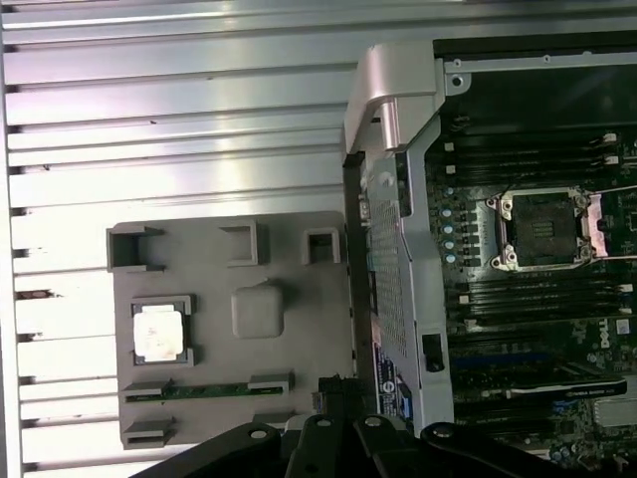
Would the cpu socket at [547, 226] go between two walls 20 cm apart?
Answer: yep
